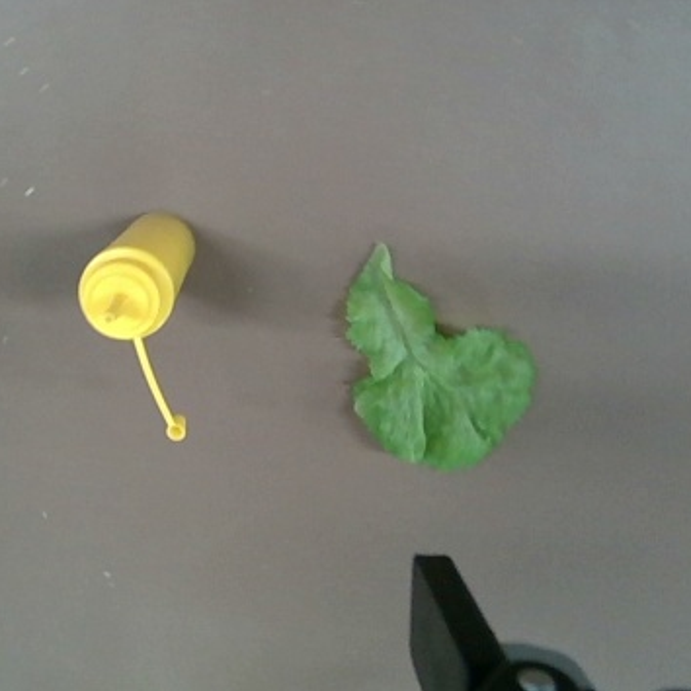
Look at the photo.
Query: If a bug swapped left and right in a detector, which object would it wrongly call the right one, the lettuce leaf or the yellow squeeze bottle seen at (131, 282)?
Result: the yellow squeeze bottle
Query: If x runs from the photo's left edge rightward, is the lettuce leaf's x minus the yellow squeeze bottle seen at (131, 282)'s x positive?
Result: yes
